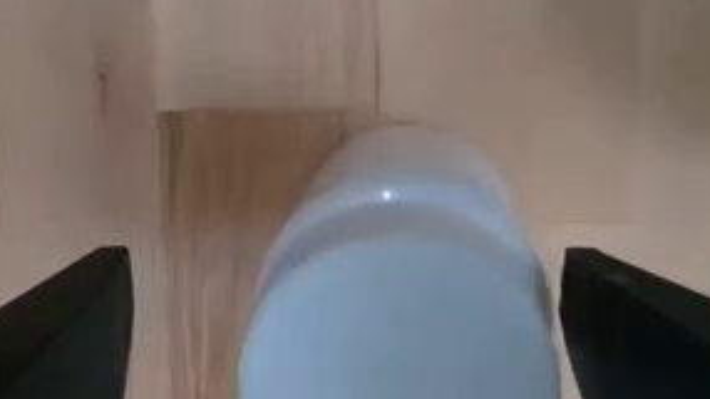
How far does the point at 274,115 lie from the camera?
15.6cm

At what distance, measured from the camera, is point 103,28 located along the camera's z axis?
0.154 m

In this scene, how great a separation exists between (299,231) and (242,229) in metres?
0.063

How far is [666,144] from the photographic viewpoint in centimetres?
15.2

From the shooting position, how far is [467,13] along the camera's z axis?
149 mm

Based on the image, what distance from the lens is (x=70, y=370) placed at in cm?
8.0

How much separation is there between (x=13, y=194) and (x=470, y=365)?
11.3 centimetres

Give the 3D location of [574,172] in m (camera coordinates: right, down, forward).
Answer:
(0.040, -0.005, 0.154)

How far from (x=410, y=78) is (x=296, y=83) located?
0.022 metres

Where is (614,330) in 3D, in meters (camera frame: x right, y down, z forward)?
(0.029, 0.015, 0.096)

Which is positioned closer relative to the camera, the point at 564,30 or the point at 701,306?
the point at 701,306

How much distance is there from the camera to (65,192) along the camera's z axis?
0.162 metres

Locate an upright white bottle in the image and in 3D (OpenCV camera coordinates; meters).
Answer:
(398, 340), at (0.004, 0.015, 0.090)

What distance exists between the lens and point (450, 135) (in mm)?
153

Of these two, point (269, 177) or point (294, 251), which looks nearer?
point (294, 251)

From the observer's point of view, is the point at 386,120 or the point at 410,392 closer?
the point at 410,392

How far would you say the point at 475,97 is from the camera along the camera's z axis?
0.498ft
